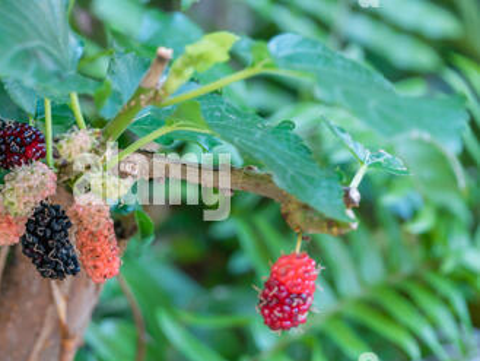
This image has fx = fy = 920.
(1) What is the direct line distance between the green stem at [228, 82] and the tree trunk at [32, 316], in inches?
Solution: 5.3 in
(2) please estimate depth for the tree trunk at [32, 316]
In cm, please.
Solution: 32.5 cm
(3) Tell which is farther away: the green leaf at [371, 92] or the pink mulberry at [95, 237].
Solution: The pink mulberry
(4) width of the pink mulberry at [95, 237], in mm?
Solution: 10 mm
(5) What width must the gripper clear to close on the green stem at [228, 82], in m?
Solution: 0.002 m
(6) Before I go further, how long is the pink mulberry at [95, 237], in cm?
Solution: 2.3 cm
